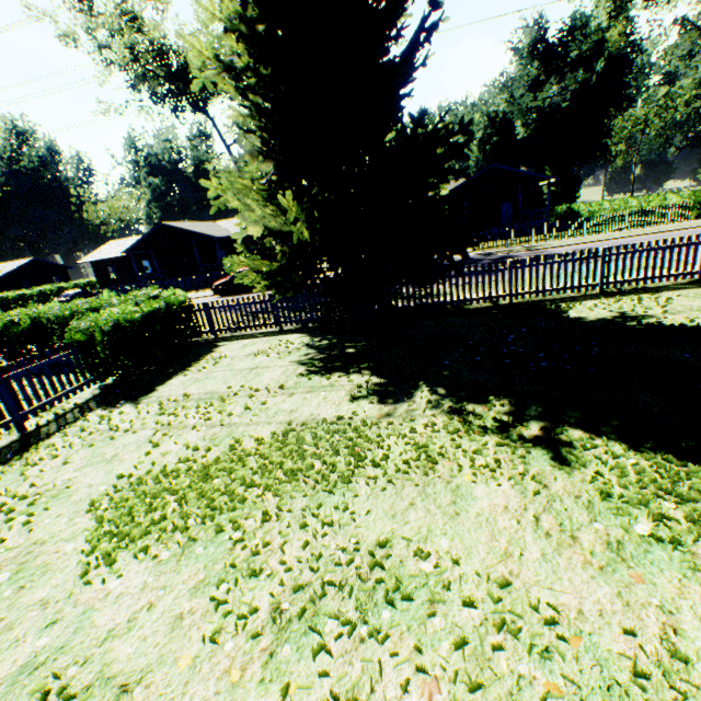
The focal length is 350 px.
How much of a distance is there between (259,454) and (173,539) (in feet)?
4.95

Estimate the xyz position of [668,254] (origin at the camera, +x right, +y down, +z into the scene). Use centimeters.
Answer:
(892, -269, 982)

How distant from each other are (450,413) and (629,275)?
8734 millimetres

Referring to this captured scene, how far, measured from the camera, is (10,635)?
3031mm

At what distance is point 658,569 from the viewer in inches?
107

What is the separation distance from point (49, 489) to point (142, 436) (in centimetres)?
142

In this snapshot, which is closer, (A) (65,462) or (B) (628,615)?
(B) (628,615)

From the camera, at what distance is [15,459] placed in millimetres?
6035

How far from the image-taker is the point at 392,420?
17.7 feet

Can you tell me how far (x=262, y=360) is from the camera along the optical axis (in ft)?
30.3

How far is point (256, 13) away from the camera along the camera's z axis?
7.18 metres

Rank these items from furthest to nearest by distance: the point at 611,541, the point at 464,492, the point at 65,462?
the point at 65,462 → the point at 464,492 → the point at 611,541

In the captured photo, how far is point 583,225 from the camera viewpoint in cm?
2375

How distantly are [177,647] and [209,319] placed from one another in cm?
1096

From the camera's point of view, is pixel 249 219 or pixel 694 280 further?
pixel 694 280

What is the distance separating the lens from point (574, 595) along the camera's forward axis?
2.63m

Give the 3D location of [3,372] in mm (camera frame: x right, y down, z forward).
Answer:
(-6916, 448, 6992)

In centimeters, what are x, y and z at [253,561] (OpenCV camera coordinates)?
(-93, 202, 336)

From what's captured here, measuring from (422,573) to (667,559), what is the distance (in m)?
1.92

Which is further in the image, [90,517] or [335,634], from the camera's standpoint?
[90,517]

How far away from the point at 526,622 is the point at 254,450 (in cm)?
382

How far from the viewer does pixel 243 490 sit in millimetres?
4332

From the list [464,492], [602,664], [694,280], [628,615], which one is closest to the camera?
[602,664]
